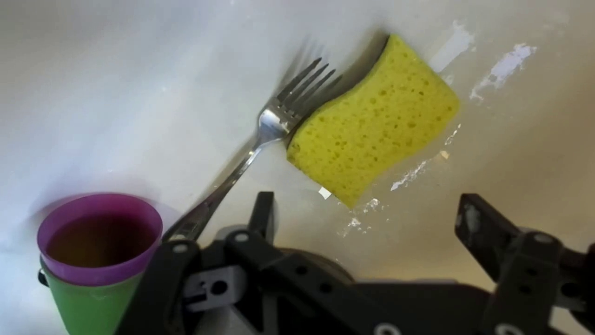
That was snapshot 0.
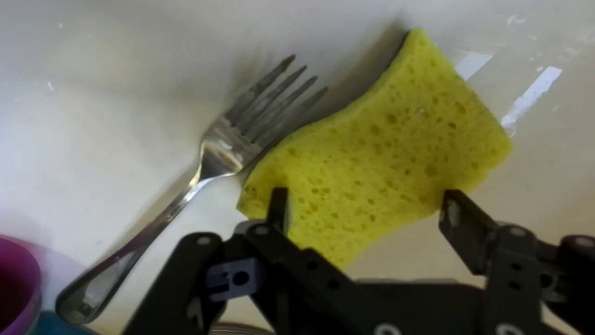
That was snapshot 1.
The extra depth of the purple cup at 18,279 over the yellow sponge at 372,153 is 0.030 meters.
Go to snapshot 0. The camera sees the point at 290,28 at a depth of 0.234 meters.
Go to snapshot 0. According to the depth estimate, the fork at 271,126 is 0.259 meters from the camera.
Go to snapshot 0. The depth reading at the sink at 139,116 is 0.251 meters.
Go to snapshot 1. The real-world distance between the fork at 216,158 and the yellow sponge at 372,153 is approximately 0.077 meters.
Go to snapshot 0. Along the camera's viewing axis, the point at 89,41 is 0.226 meters out.
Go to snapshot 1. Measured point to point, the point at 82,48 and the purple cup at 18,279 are 0.132 meters apart.
